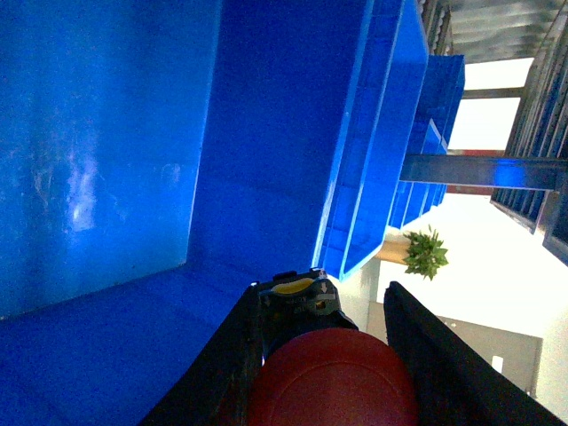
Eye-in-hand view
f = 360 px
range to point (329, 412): 6.9cm
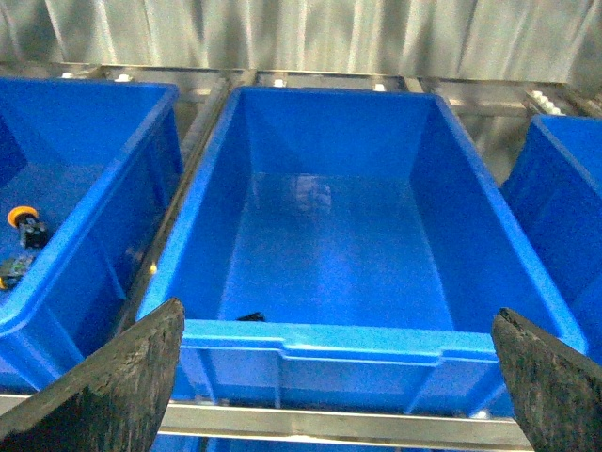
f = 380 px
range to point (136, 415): 7.8cm
